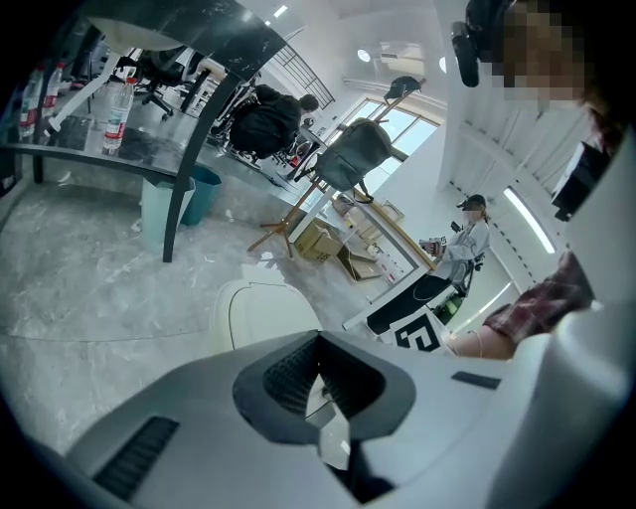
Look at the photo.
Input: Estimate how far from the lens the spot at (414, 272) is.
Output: around 843 millimetres
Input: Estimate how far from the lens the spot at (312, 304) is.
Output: around 1041 millimetres
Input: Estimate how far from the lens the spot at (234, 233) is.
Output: around 975 millimetres
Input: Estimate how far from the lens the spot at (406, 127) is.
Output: around 3555 millimetres
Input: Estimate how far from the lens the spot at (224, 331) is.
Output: around 181 millimetres
